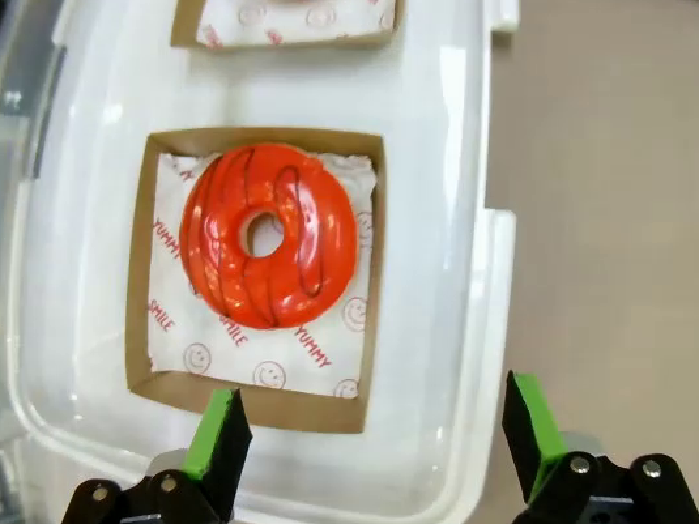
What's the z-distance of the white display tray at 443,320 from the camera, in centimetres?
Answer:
24.1 cm, roughly.
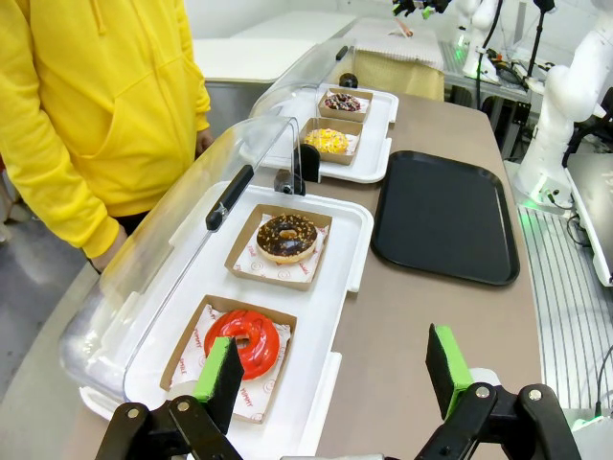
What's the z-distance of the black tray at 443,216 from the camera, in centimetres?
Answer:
61.5 cm, roughly.
